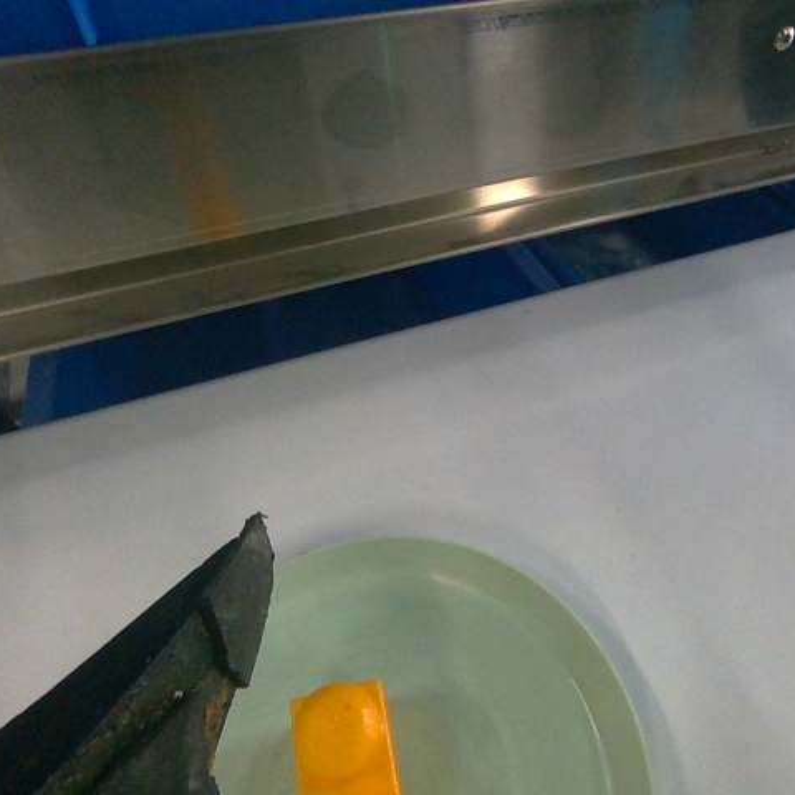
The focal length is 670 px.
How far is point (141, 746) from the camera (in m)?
0.071
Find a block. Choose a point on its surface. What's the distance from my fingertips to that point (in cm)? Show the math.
Where the fingertips would meet: at (540, 562), depth ≈ 10.0 cm
Block: at (345, 741), depth ≈ 19.1 cm
Ahead = object depth − fingertip depth = 19.1 − 10.0 = 9.1 cm
Right of the fingertips ≈ -4.8 cm
Down from the fingertips ≈ 7.3 cm
Distance = √(ahead² + right² + down²) = √(9.1² + (-4.8)² + 7.3²) = 12.6 cm
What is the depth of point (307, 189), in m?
0.247
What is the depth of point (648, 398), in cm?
35.3
